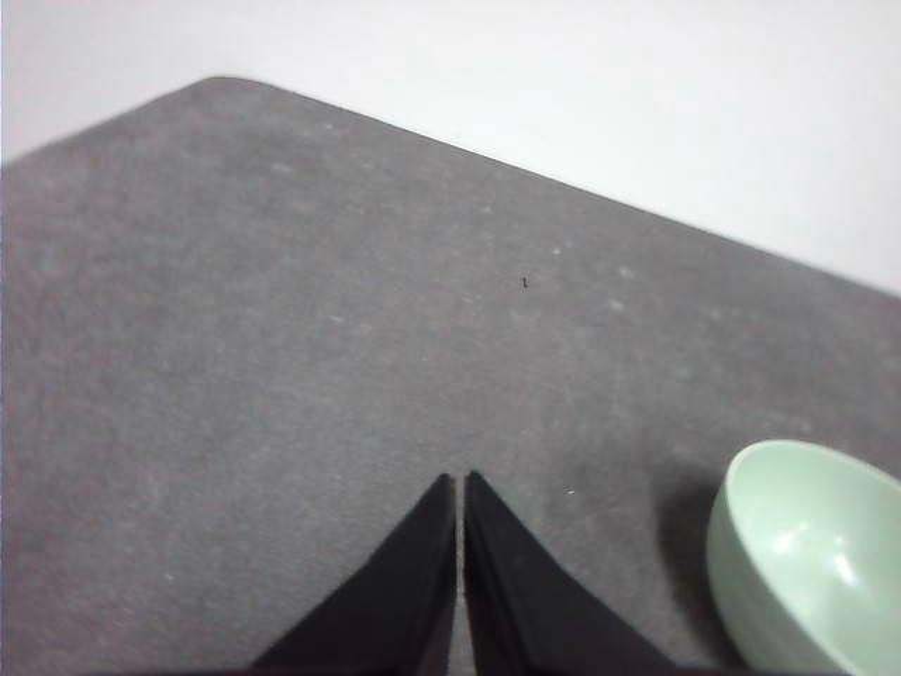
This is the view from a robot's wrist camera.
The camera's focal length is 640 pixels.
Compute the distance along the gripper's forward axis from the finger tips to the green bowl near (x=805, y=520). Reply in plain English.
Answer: Along the tool axis, the green bowl near (x=805, y=520) sits beyond the tool tip by 5.8 in.
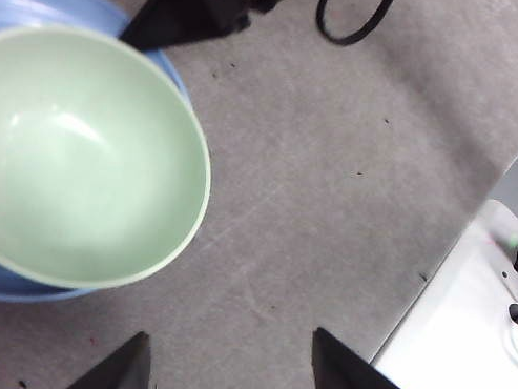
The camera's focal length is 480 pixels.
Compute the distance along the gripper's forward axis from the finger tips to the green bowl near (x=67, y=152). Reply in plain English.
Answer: Along the tool axis, the green bowl near (x=67, y=152) sits beyond the tool tip by 7.1 in.
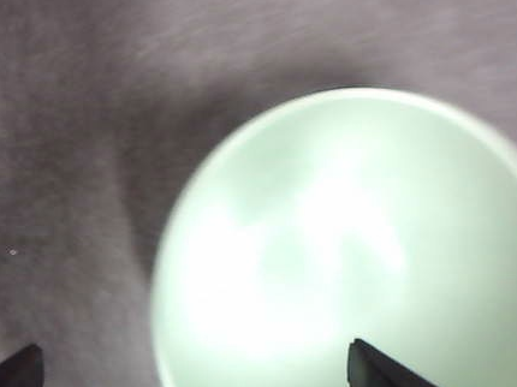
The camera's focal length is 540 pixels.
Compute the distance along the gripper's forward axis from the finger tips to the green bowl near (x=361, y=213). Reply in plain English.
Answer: Along the tool axis, the green bowl near (x=361, y=213) sits beyond the tool tip by 3.8 in.
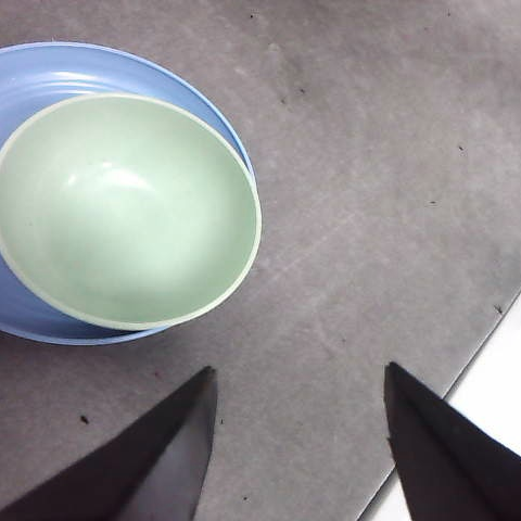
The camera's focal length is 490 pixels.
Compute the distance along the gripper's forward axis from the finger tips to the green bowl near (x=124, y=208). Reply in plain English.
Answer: Along the tool axis, the green bowl near (x=124, y=208) sits beyond the tool tip by 6.8 in.
